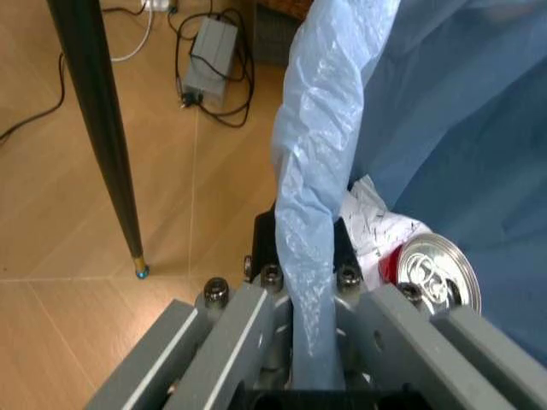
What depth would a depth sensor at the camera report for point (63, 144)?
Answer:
About 82.3 centimetres.
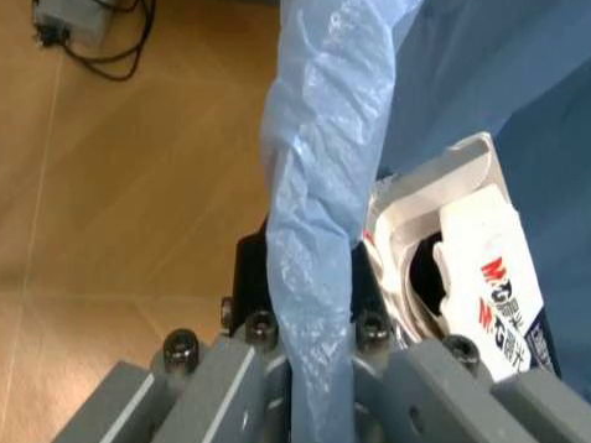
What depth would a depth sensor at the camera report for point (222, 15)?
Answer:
About 101.4 centimetres.
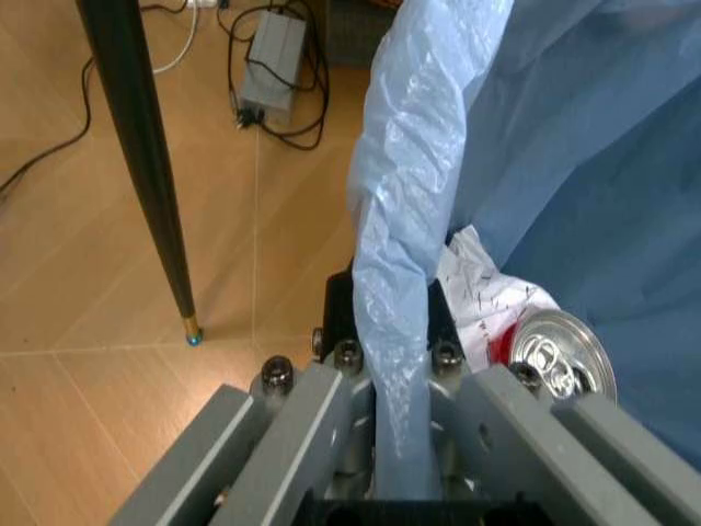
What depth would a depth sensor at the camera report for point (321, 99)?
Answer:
About 100.2 centimetres.
